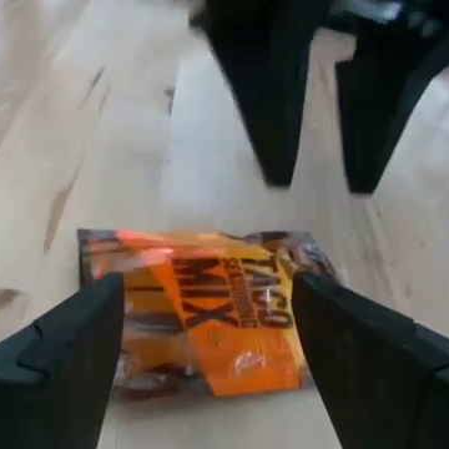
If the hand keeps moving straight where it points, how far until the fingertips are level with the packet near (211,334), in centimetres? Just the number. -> 2.9
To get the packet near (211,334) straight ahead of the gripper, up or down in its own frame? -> down
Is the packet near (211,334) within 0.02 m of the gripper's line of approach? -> no
